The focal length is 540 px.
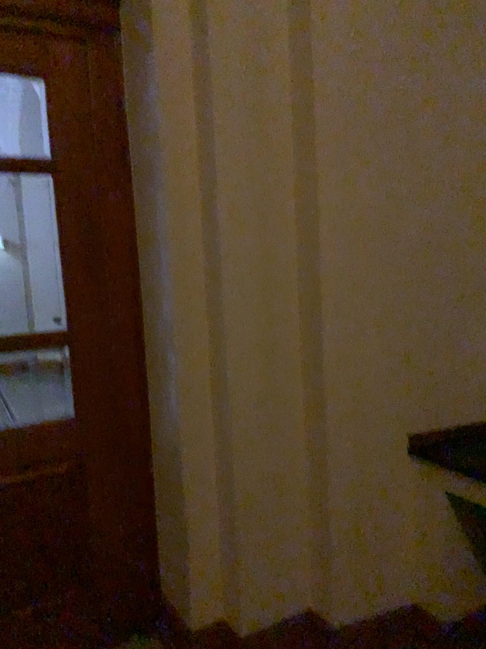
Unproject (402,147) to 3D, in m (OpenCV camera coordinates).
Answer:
(0.64, -0.67, 2.13)

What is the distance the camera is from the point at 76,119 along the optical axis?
222 centimetres

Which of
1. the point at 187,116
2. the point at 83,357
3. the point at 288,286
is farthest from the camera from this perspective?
the point at 83,357

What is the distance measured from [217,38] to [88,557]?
2192 mm

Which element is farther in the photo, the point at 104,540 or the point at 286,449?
the point at 104,540

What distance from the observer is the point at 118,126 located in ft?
7.54

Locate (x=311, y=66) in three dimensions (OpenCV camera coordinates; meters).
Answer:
(0.26, -0.94, 2.01)

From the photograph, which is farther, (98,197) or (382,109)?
(98,197)

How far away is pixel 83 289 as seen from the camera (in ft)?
7.50

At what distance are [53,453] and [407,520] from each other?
1.52 m

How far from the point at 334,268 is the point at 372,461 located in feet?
2.60

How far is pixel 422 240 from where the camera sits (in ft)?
7.19

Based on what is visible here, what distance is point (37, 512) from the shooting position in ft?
7.38

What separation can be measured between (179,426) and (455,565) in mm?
1234

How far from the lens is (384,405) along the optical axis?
2186 mm

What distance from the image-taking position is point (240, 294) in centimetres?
204

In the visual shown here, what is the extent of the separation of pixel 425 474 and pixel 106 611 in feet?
5.04

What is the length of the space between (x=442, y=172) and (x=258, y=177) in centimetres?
78

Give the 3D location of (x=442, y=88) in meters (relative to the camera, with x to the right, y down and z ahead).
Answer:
(0.82, -0.93, 2.18)

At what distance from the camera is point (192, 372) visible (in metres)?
2.14

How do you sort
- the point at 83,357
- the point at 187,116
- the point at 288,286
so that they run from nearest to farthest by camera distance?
the point at 187,116 → the point at 288,286 → the point at 83,357

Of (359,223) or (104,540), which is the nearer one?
(359,223)

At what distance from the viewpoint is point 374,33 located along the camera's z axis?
2055 millimetres
